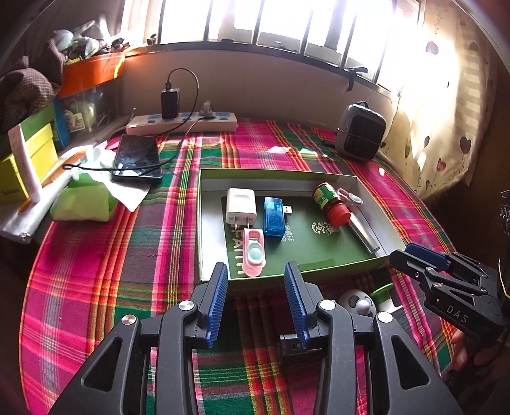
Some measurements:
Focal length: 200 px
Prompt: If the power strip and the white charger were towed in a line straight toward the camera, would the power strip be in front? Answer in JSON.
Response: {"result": "no"}

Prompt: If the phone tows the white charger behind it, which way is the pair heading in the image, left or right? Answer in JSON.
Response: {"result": "left"}

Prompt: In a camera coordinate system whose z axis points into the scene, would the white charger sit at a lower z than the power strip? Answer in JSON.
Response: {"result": "yes"}

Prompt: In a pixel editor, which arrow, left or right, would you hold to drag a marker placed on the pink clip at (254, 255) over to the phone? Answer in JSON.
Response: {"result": "left"}

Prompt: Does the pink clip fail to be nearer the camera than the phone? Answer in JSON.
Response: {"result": "no"}

